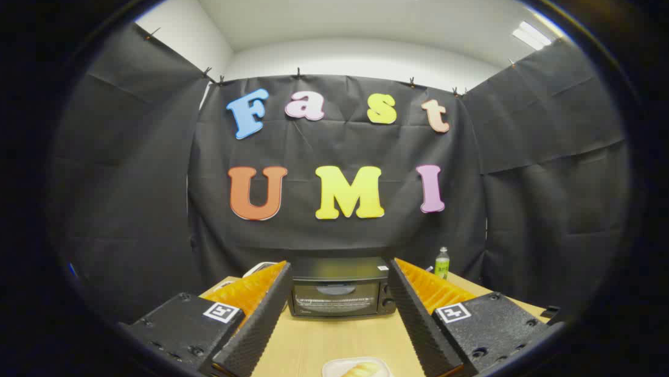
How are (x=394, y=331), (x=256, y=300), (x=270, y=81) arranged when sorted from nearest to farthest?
(x=256, y=300), (x=394, y=331), (x=270, y=81)

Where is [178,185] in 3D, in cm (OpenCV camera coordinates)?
(-79.8, -2.2, 78.8)

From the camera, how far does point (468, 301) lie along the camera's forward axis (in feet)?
0.204

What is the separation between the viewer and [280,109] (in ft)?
3.481

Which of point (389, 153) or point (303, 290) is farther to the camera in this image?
point (389, 153)

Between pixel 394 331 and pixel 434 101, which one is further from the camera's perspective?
pixel 434 101

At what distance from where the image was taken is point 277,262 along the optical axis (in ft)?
2.767

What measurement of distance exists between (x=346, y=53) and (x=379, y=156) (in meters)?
1.168

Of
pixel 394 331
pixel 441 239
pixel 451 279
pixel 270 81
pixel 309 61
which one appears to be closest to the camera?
pixel 394 331

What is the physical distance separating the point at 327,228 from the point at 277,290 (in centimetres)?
82.2

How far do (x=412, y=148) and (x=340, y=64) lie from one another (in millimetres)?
974

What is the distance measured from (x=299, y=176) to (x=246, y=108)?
616 millimetres

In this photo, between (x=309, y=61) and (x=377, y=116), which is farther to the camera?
(x=309, y=61)

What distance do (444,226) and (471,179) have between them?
394 millimetres

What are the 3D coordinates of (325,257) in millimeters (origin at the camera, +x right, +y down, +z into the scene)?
(-43, 362, 867)

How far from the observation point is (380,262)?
0.617 metres

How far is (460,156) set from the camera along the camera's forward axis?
3.517 ft

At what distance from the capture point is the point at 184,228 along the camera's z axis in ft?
2.572

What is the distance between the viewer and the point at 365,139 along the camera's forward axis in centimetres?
107.2

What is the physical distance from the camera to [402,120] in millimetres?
1124

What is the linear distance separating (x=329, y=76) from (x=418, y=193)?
1.033 m

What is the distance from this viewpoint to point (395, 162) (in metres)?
1.053

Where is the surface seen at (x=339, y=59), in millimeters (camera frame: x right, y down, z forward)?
(24, -1204, 1306)
